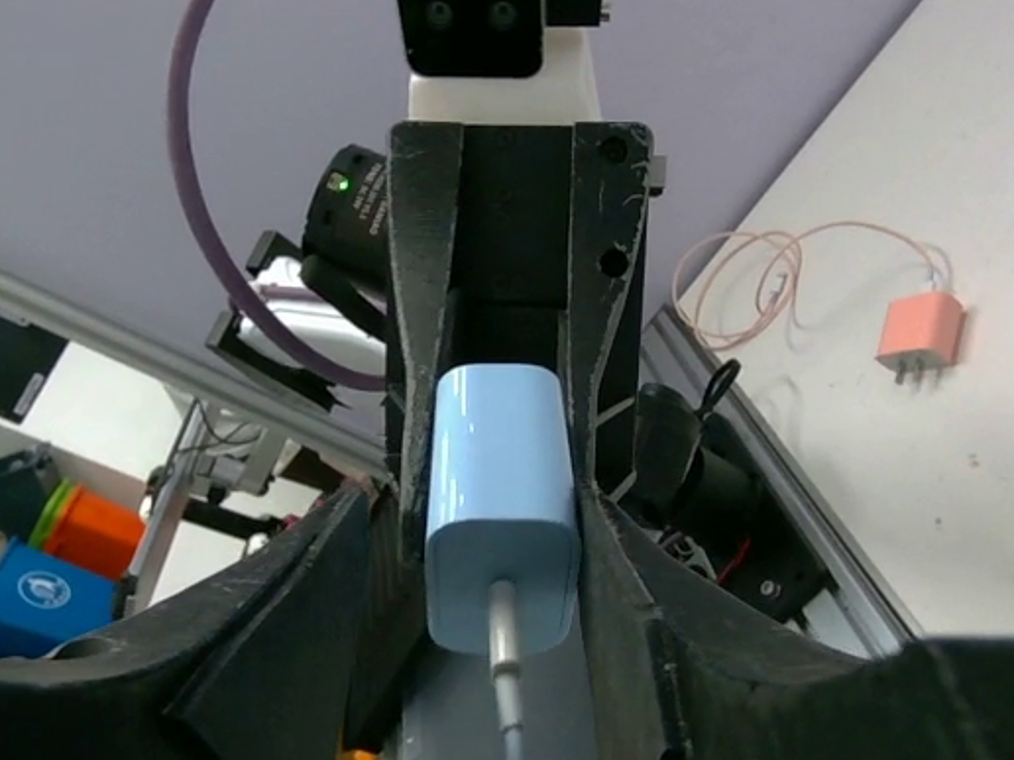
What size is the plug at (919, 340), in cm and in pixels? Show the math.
Physical size ≈ 5.1 cm
Opposite edges: (913, 373), (928, 293)
Size in the image = sqrt((928 - 913)^2 + (373 - 293)^2) = 81 px
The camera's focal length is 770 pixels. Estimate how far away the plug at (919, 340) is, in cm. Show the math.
Depth = focal length * physical size / size in the image = 770 * 5.1 / 81 = 48.5 cm
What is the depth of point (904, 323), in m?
0.501
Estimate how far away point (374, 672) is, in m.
0.971
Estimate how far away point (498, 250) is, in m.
0.204
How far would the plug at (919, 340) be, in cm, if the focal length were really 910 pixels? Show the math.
Depth = focal length * physical size / size in the image = 910 * 5.1 / 81 = 57.3 cm
